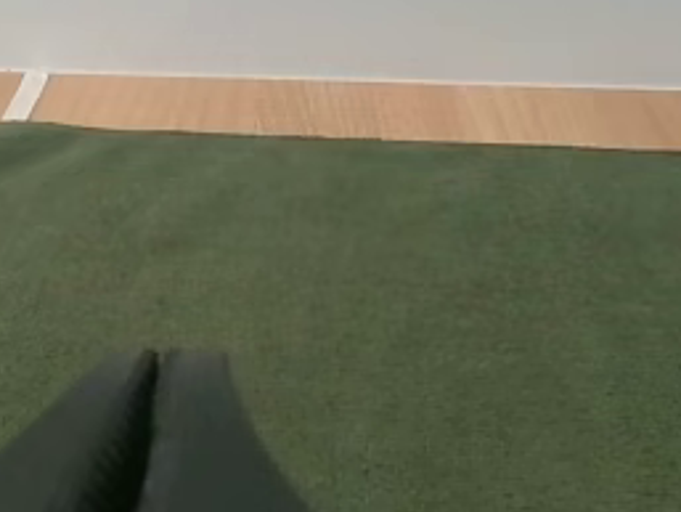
Let me know the depth of the surface at <242, 295>. Tell me briefly.
=> Estimated at 0.350m.
Let me know the depth of the surface at <536, 486>. Tell me briefly.
=> Estimated at 0.290m.
Let me know the depth of the surface at <62, 449>. Tell me briefly.
=> Estimated at 0.089m.
